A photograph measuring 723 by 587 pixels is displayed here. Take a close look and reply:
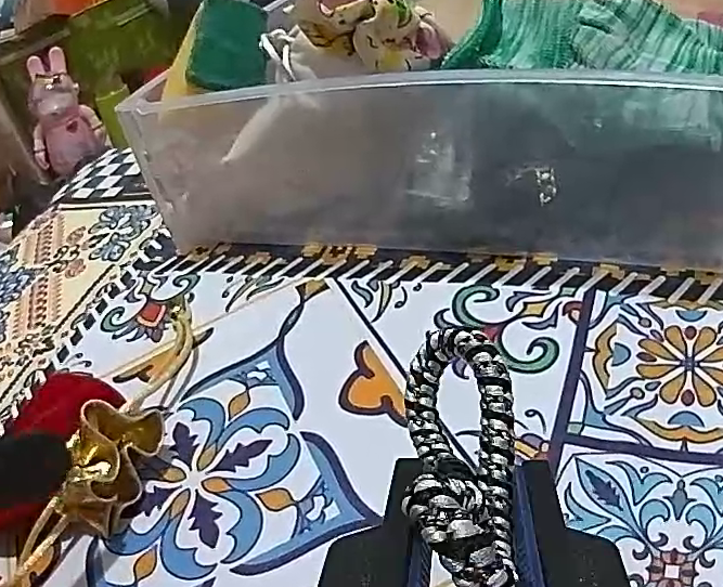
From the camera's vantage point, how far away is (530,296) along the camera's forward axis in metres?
0.221

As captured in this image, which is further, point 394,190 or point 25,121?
point 25,121

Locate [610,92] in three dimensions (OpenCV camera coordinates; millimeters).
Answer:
(70, -59, 178)

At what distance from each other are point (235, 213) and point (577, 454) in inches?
6.90

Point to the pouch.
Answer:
(50, 416)

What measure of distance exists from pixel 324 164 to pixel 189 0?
1711 millimetres

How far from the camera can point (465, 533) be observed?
0.098 meters

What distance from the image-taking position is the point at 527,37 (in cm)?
23.0

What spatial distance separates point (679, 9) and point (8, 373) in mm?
359

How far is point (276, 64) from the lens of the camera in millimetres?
255

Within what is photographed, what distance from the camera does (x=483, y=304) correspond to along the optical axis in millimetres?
224

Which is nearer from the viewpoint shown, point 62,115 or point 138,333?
point 138,333

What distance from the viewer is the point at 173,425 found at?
21.8cm

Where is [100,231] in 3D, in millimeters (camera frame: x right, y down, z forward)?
(-148, -36, 358)

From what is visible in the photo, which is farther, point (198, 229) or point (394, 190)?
point (198, 229)

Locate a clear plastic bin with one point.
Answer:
(462, 167)

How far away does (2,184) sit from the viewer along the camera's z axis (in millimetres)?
1158

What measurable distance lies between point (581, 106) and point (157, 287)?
195 mm

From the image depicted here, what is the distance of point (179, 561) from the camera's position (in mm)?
174
